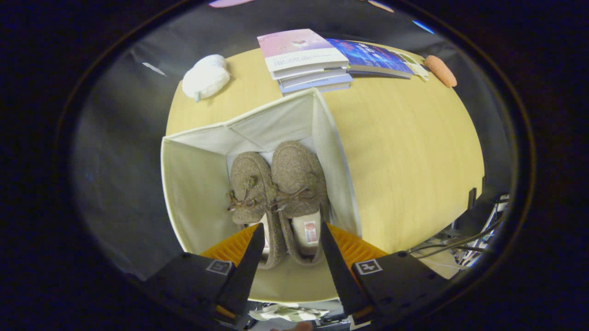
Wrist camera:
the point at <214, 220> distance from lens - 198 millimeters
the point at <241, 193> z-depth - 229 millimeters
spatial distance the point at <369, 133> to the point at <381, 214> - 197 millimeters
the point at <265, 83> range from camera - 315 millimeters
viewer distance to the point at <216, 129> - 141 millimeters
